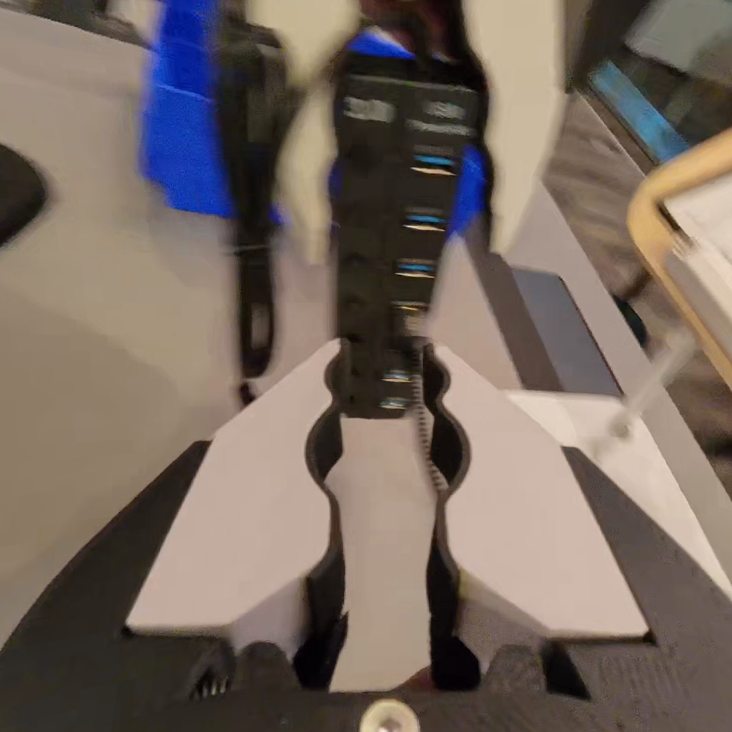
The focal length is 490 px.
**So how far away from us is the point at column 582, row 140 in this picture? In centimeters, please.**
The point at column 582, row 140 sits about 330.8 centimeters away.

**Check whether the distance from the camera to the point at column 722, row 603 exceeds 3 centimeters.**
yes

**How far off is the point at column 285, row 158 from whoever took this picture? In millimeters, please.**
Approximately 165 millimeters.

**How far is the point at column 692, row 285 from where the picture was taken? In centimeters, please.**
Around 26.7 centimeters.

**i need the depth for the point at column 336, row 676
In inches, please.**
The camera is 9.6 inches from the point at column 336, row 676.

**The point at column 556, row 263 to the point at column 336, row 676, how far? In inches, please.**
Somewhere around 19.8 inches.

